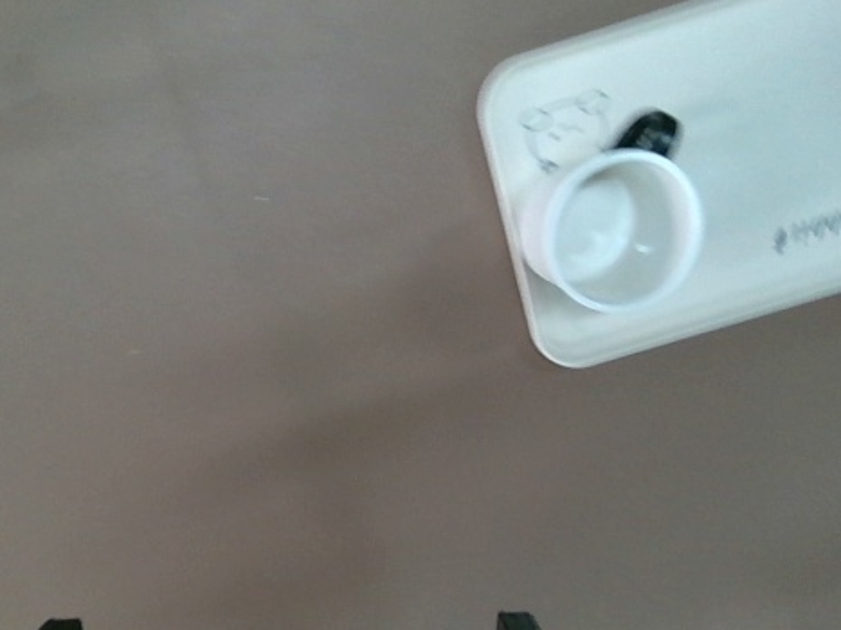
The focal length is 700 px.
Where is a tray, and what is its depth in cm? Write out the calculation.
Location: (778, 71)
Endpoints: (680, 6), (771, 310)
Span in the image = sqrt((771 - 680)**2 + (310 - 6)**2) = 317 px
True span ~ 22.5 cm
Depth = focal length * true span / span in the image = 700 * 22.5 / 317 = 49.7 cm
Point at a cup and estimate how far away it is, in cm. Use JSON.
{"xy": [611, 225], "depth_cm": 49.5}
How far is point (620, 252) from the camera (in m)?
0.501
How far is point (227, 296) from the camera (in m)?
0.499
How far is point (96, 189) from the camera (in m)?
0.477
